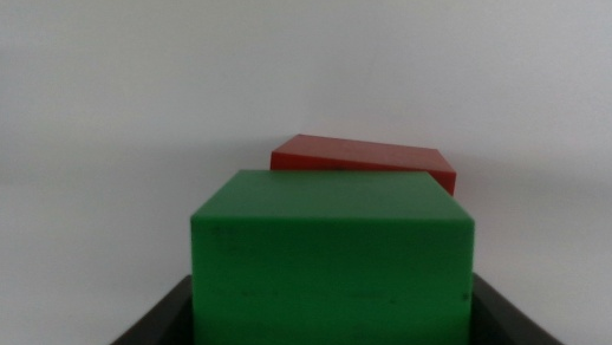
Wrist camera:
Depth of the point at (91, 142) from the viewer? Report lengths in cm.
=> 19.4 centimetres.
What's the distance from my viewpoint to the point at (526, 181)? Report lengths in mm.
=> 185 millimetres.
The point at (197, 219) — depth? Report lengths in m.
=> 0.098 metres.
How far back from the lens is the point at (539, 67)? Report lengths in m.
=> 0.179 metres.
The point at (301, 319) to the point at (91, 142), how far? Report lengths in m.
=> 0.128 metres.
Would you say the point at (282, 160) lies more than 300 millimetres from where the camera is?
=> No.
